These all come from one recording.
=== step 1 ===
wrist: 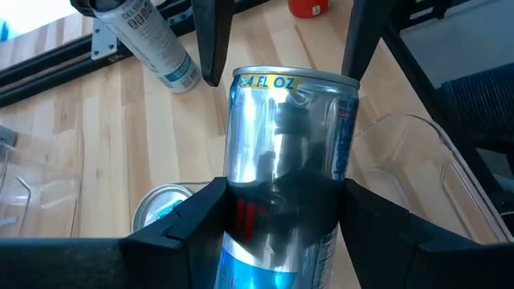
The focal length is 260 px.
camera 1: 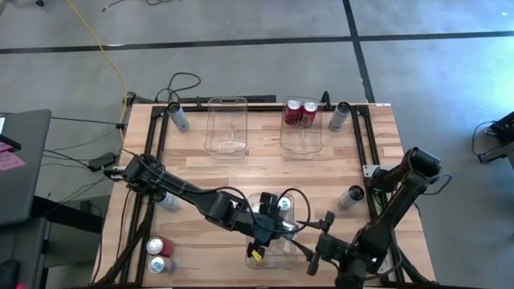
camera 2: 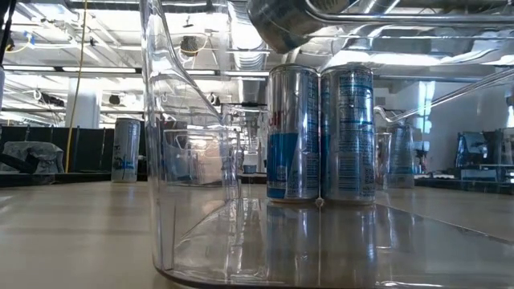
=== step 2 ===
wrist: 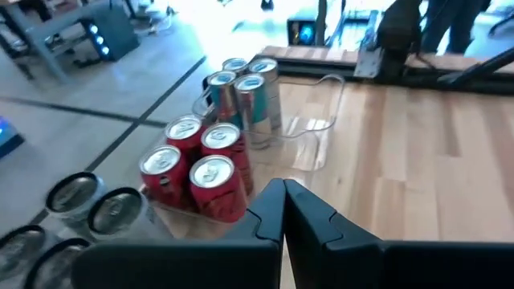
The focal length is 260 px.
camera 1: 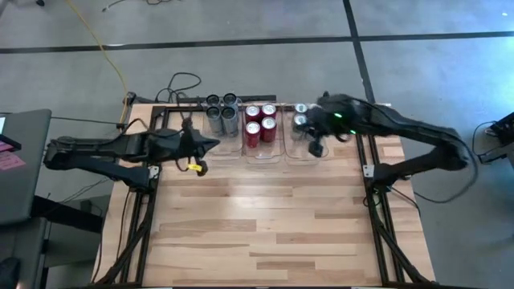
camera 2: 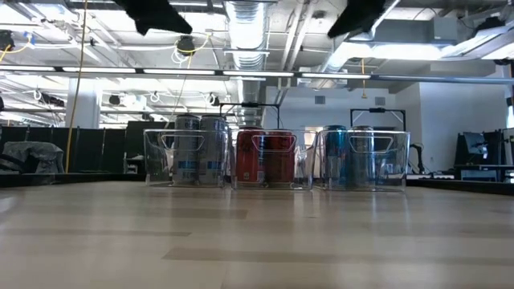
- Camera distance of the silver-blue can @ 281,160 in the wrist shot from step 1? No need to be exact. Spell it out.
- nine centimetres
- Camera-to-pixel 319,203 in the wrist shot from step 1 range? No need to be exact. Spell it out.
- nine centimetres
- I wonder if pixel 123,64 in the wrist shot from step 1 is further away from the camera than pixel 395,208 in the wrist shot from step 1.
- yes
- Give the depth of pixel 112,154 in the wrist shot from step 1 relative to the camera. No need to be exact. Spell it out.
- thirty-nine centimetres
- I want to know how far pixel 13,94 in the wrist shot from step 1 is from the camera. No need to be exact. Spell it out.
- forty-eight centimetres
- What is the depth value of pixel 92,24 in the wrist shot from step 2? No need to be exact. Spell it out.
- two hundred eighty-one centimetres
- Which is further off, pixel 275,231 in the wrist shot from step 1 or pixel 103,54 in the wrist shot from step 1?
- pixel 103,54 in the wrist shot from step 1
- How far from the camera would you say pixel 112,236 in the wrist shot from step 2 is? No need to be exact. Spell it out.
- twenty-four centimetres
